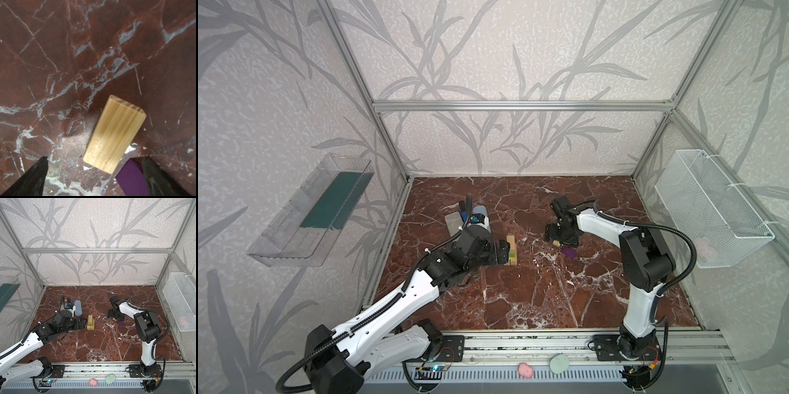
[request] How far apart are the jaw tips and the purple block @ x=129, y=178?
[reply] About 0.041m.
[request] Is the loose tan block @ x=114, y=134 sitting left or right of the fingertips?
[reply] The loose tan block @ x=114, y=134? right.
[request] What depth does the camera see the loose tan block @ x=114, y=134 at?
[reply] That's 0.087m.
